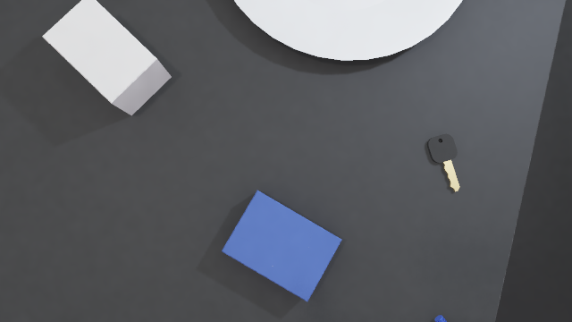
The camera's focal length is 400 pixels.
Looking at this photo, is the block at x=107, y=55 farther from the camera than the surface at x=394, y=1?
no
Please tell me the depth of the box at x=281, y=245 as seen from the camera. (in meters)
approx. 0.335 meters
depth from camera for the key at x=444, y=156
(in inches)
approx. 14.5 inches
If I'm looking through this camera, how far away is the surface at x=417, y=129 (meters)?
approx. 0.373 meters
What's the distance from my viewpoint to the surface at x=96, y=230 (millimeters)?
approx. 352 millimeters
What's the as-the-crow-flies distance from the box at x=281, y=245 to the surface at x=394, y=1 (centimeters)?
approx. 25.1 centimeters
